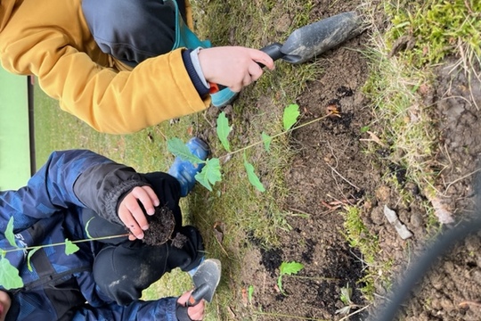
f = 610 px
### How long do you think the garden trowel seen at [303, 45] is? Use a full sentence.
The object referred to as the garden trowel seen at [303, 45] is roughly 0.30 metres long.

### What width must the gripper clear to close on the blue rubber boot seen at [188, 167]? Use a full sentence.
From the image, the width of the blue rubber boot seen at [188, 167] is estimated at 0.07 metres.

### What's the distance to the clump of soil seen at [162, 228] from the camera position? Use a full sentence.
The camera is separated from the clump of soil seen at [162, 228] by 1.23 metres.

### Planning a pinch grasp: is the clump of soil seen at [162, 228] narrower than the 0.03 metres finger gap? Write 1 for yes and 0 for no.
0

### How wide must the gripper open to fit around the seedling seen at [223, 135]? Use a full sentence.
The physical width of the seedling seen at [223, 135] comes out to 0.16 metres.

### how far is the seedling seen at [223, 135] from the blue rubber boot seen at [188, 167] in real life
Use a full sentence.
Going straight from the blue rubber boot seen at [188, 167] to the seedling seen at [223, 135] covers 0.44 metres.

